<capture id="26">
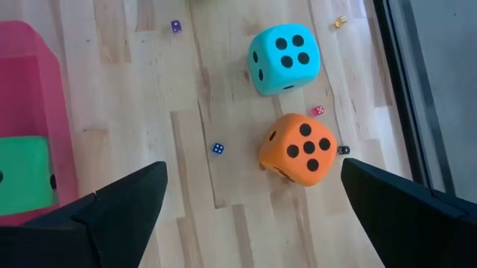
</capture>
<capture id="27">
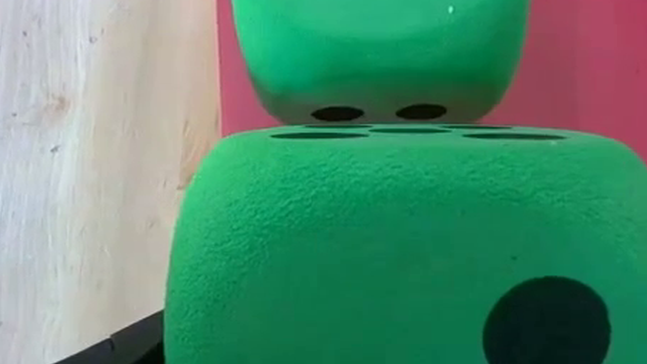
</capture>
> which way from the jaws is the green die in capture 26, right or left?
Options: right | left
left
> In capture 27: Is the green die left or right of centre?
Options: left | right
right
